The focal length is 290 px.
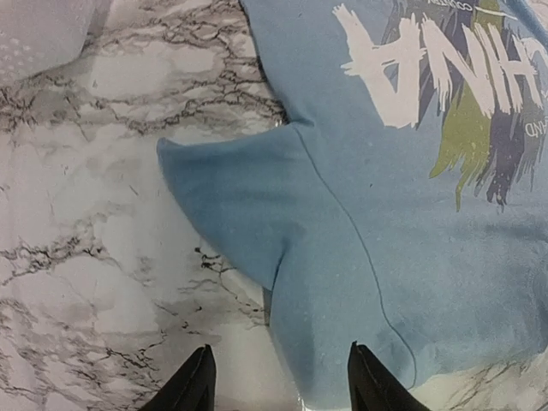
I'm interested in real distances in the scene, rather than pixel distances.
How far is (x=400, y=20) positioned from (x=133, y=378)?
1.138 feet

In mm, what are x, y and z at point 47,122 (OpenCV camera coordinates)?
(-174, -67, 162)

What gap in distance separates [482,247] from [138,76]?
28.3 cm

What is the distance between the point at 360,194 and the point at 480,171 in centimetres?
11.3

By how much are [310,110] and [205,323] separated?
0.147 metres

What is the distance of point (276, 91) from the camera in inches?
7.03

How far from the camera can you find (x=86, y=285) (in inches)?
6.02

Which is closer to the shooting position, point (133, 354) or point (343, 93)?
point (133, 354)

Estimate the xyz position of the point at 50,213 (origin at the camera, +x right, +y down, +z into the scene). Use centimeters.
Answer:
(-15.7, 0.2, 15.5)

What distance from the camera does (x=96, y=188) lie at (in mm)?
161

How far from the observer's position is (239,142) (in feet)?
0.562

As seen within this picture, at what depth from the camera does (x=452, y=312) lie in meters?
0.174

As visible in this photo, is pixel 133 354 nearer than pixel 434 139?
Yes

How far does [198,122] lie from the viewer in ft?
0.569

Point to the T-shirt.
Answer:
(385,257)

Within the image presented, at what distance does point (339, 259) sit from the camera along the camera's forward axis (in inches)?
6.64

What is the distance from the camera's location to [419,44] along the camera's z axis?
7.93 inches
